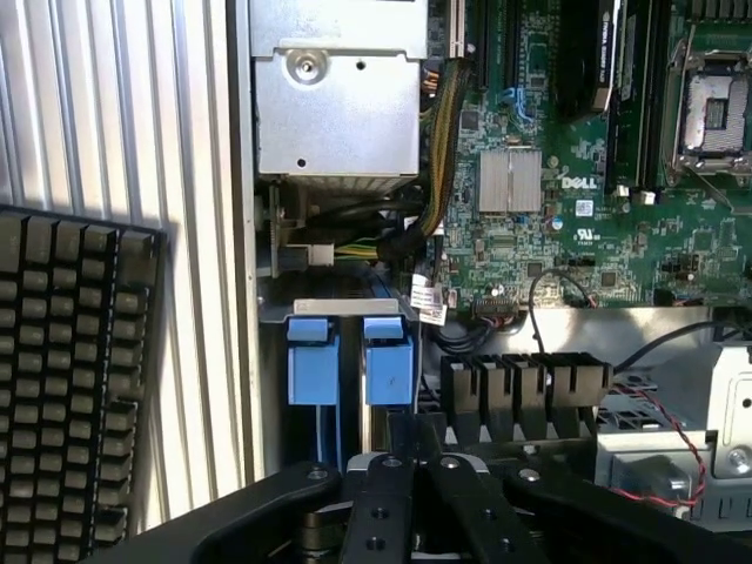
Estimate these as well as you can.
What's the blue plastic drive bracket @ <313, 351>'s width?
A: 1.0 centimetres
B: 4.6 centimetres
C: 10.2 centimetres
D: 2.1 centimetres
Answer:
D
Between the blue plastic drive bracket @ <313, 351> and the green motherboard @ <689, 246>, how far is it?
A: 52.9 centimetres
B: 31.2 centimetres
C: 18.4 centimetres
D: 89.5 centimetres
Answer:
B
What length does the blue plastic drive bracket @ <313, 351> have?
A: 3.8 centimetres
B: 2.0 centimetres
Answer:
A
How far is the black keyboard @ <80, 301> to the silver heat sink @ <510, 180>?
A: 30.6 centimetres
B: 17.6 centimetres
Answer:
A
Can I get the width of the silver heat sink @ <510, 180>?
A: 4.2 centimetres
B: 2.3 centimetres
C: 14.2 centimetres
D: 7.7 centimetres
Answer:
A
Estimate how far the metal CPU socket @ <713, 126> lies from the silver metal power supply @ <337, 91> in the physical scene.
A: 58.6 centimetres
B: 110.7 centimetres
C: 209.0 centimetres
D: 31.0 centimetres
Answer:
D
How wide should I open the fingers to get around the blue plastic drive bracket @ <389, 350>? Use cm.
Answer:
2.1 centimetres.
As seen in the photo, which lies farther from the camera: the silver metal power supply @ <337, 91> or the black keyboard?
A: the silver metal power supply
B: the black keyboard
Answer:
B
